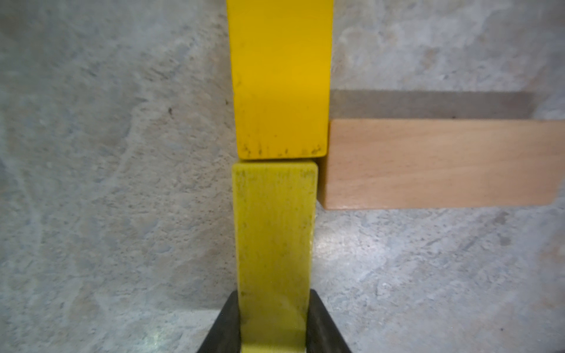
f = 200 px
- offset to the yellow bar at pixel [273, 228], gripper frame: Left 0.000m; up 0.045m; back 0.008m
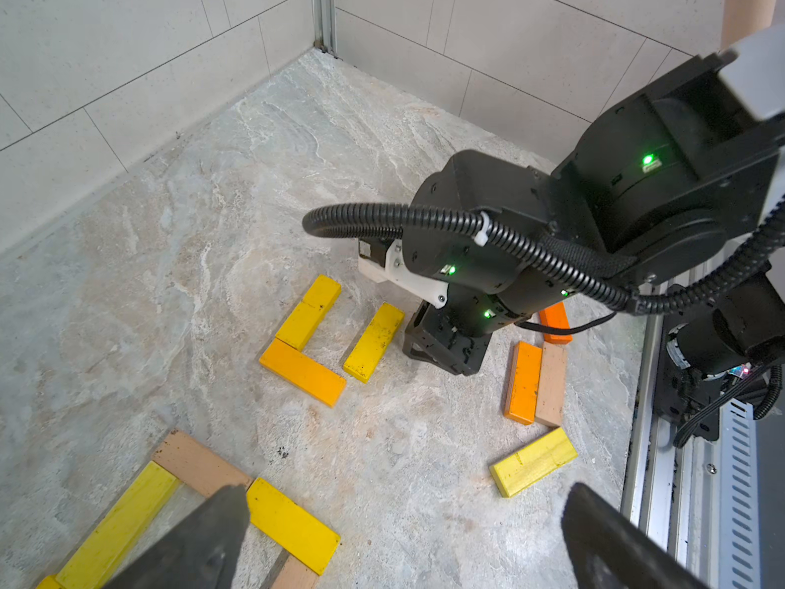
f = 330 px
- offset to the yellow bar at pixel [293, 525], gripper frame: Left 0.094m; down 0.196m; forward 0.111m
